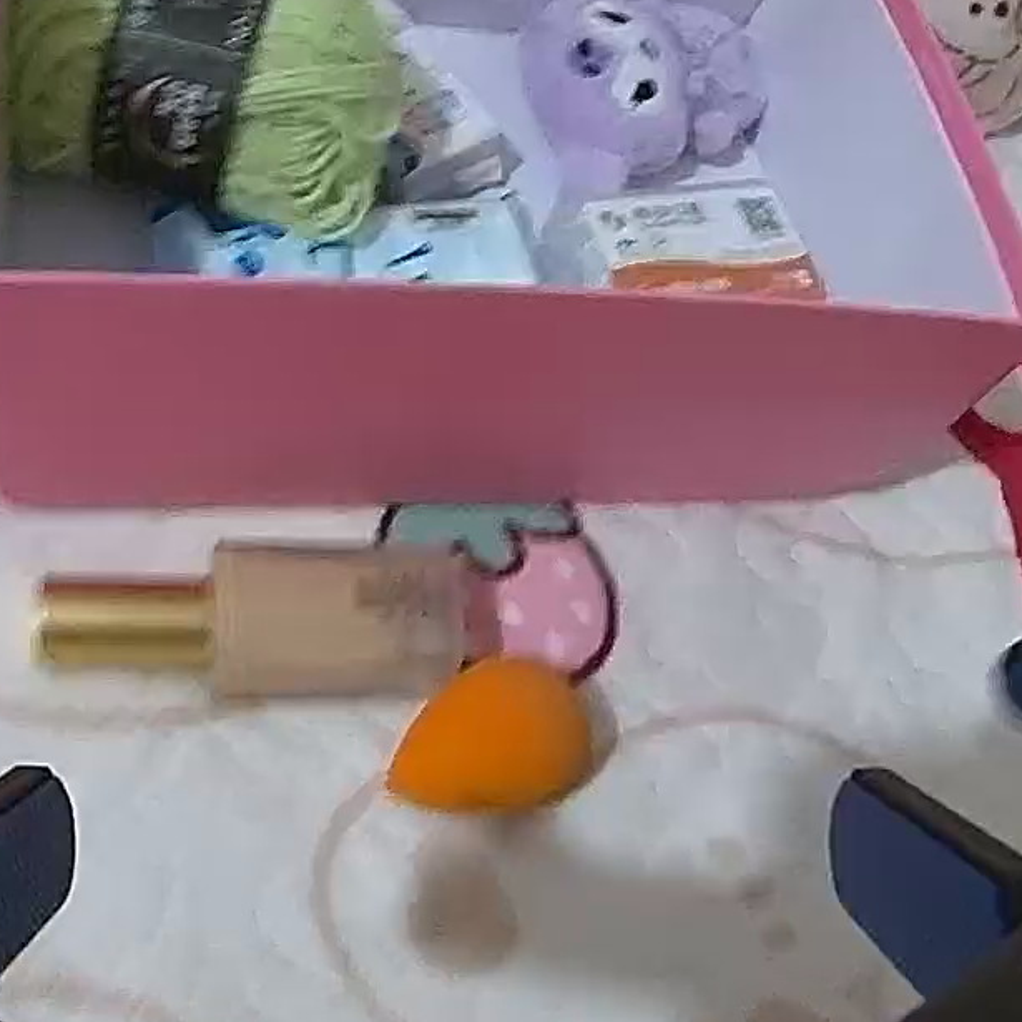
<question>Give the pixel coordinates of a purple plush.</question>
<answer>x=637, y=75</answer>
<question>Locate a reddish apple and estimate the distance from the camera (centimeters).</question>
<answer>No reddish apple in view, so I can't say.</answer>
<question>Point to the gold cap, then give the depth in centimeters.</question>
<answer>x=127, y=622, 30.5 centimeters</answer>
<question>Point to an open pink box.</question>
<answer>x=512, y=449</answer>
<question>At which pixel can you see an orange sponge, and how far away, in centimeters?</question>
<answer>x=489, y=737, 30.5 centimeters</answer>
